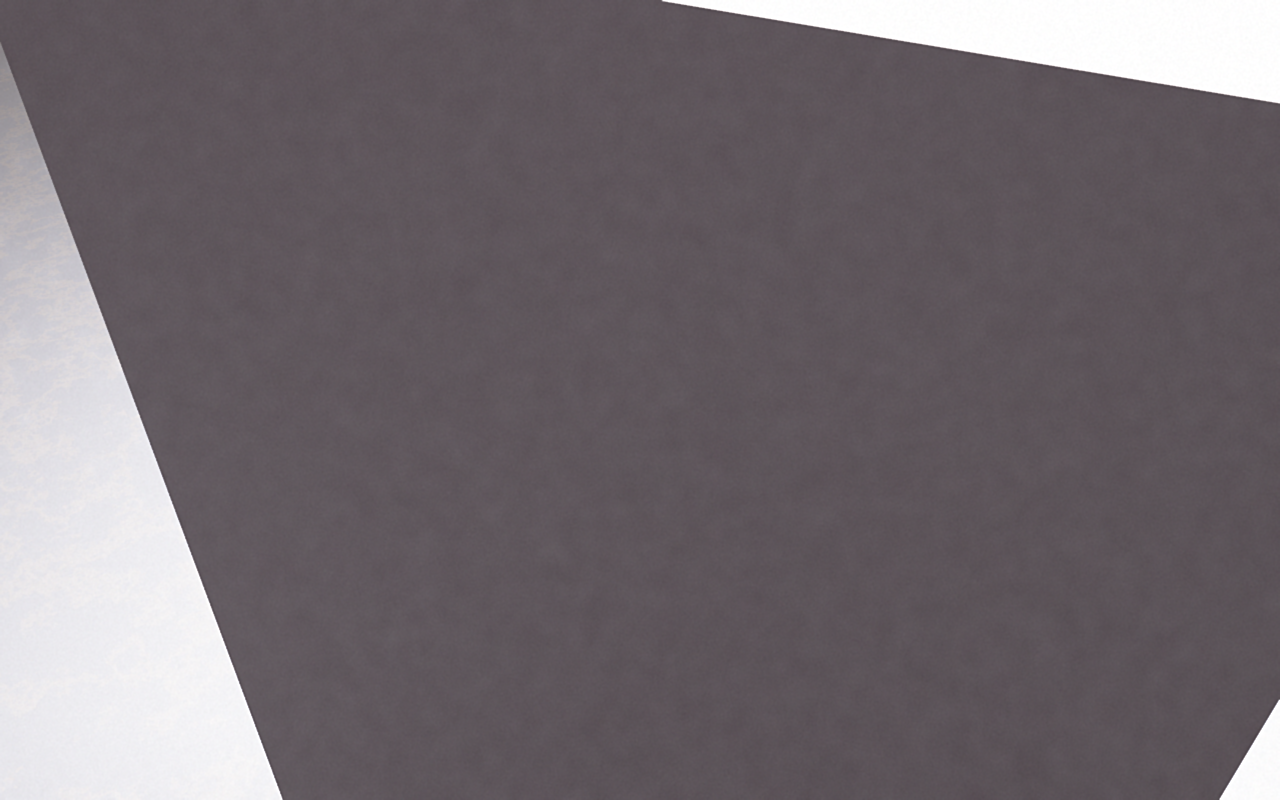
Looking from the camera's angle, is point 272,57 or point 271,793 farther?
point 271,793

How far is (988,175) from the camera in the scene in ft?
0.486

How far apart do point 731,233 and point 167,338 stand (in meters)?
0.150

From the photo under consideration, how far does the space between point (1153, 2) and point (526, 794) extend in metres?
0.250

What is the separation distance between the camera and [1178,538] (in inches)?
6.62

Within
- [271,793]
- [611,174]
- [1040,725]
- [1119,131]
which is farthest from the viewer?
[271,793]

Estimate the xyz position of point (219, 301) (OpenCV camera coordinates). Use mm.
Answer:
(-91, -21, 240)

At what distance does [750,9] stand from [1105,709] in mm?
134

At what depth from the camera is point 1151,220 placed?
14.2 centimetres

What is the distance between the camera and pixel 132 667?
882 mm

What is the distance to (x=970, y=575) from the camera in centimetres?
19.1

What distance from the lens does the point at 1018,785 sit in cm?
21.7

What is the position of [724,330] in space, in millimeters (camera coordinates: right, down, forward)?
(14, -11, 183)

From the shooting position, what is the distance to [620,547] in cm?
22.8

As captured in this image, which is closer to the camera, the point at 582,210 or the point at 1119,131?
the point at 1119,131

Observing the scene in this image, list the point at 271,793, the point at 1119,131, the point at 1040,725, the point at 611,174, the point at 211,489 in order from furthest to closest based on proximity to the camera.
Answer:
the point at 271,793, the point at 211,489, the point at 1040,725, the point at 611,174, the point at 1119,131

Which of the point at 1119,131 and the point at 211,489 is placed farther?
the point at 211,489

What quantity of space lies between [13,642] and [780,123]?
0.943 meters

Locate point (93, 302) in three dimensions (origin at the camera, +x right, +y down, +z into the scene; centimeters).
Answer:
(-63.1, -11.3, 128.2)

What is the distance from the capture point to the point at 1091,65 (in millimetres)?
136

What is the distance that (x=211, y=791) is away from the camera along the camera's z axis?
0.798 meters

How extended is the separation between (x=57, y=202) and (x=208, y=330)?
141.0 cm

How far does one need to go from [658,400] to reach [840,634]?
59 millimetres
